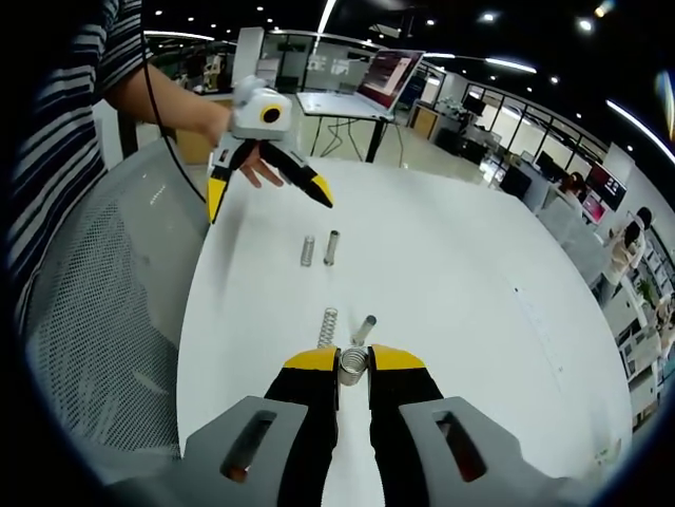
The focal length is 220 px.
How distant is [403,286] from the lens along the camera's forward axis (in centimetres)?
32.8

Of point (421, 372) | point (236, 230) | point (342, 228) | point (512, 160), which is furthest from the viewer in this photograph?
point (512, 160)

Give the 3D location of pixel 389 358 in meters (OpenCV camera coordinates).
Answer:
(0.020, 0.049, 0.092)

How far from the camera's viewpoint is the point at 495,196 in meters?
0.771

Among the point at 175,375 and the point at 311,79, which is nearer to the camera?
the point at 175,375

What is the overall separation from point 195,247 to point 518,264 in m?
0.703

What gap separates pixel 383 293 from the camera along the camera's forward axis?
12.26 inches

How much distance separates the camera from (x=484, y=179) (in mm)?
3654

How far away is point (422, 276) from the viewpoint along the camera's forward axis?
0.353 m

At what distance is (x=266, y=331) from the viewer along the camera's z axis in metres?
0.236

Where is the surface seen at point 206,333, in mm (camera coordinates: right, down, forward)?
(-164, 97, 213)

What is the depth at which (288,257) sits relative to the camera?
0.325 meters

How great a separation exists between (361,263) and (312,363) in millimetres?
261

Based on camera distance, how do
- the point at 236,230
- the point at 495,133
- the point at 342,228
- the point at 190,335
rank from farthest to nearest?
the point at 495,133 → the point at 342,228 → the point at 236,230 → the point at 190,335

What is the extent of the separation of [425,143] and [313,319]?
16.439ft

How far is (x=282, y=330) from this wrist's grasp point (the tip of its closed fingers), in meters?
0.143

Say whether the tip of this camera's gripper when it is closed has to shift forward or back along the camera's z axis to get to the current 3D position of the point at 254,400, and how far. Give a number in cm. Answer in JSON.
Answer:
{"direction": "back", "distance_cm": 7.0}

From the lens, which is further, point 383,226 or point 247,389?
point 383,226

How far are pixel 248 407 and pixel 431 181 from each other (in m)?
0.748

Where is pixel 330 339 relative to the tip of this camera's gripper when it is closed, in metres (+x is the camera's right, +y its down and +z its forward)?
(-0.022, 0.041, 0.120)

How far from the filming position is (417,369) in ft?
0.257

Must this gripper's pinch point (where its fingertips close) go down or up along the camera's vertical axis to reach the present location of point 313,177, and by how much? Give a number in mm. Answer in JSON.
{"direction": "up", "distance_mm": 160}

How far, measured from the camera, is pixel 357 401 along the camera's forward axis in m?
0.197

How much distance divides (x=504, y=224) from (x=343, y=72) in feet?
17.633

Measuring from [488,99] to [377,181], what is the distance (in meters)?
6.309

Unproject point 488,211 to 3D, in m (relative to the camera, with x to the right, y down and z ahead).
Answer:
(0.473, -0.129, 0.625)
